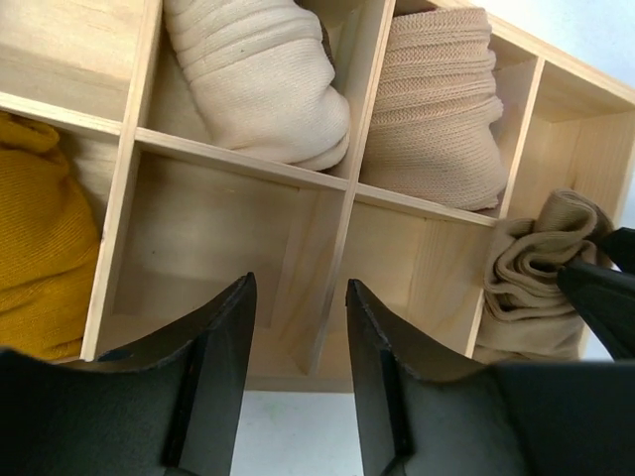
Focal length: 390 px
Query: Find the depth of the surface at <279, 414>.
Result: Estimated at 20 centimetres.
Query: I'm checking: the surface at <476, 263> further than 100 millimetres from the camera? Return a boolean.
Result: True
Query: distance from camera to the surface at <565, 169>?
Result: About 22 centimetres.
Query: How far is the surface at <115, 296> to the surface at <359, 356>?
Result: approx 12 centimetres
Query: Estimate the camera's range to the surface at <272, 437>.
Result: Roughly 20 centimetres from the viewpoint.
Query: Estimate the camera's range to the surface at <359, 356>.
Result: Maybe 10 centimetres.
